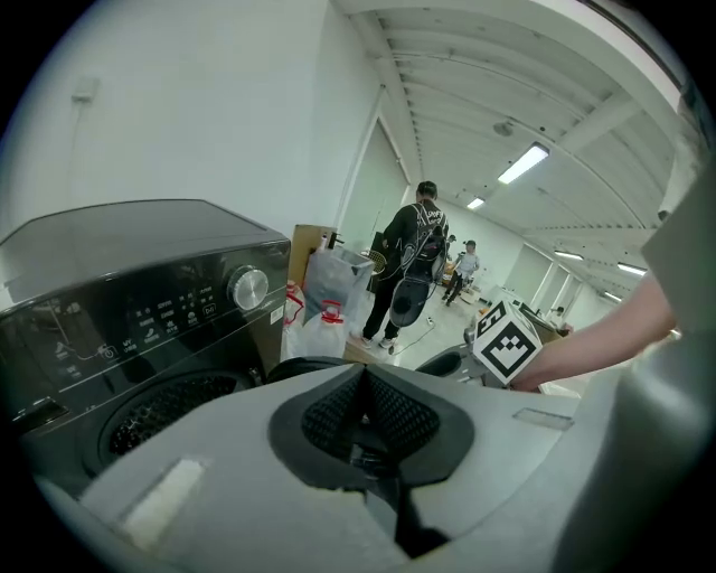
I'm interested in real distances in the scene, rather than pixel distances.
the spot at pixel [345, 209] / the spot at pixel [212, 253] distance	181 cm
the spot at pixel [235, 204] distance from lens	75 cm
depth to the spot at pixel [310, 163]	109 cm
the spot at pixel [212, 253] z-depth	16 cm
